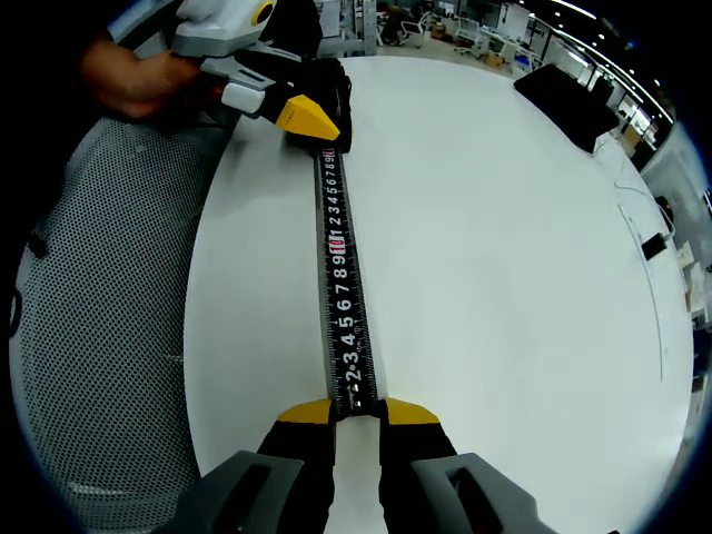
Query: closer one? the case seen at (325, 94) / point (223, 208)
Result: the case seen at (325, 94)
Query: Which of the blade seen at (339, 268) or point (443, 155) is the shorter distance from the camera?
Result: the blade seen at (339, 268)
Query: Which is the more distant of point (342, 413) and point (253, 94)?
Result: point (253, 94)
